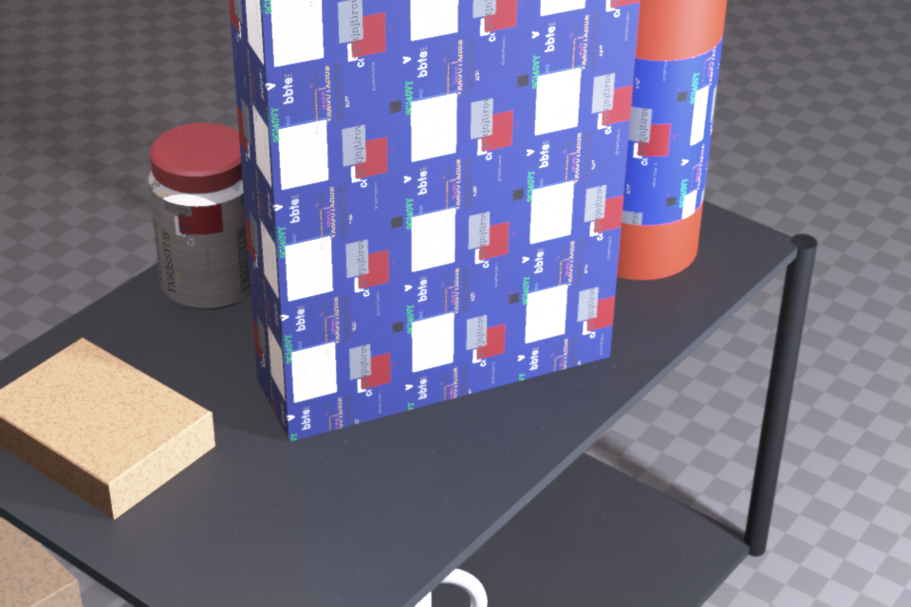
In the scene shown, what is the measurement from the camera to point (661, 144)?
98.4 centimetres

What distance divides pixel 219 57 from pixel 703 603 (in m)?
0.87

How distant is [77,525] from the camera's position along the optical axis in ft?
2.85

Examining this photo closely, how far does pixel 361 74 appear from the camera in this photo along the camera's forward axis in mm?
806

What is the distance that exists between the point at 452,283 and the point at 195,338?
0.18 meters

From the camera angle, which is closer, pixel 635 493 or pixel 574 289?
pixel 574 289

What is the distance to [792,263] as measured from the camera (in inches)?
42.51

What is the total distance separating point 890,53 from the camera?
182.4 cm

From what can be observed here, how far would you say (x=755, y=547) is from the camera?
122.7cm

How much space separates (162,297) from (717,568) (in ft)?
1.47

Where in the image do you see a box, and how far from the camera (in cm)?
(102, 427), 89.2 cm

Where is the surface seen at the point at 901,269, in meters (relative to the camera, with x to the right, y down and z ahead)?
(0.391, -0.030, 1.513)

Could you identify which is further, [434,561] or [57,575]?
[57,575]

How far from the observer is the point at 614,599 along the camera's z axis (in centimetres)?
118.7

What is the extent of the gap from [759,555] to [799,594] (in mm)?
43

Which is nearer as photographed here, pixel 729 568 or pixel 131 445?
pixel 131 445

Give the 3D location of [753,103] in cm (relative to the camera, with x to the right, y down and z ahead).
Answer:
(30.1, -20.1, 173.8)

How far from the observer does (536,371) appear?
3.164 feet
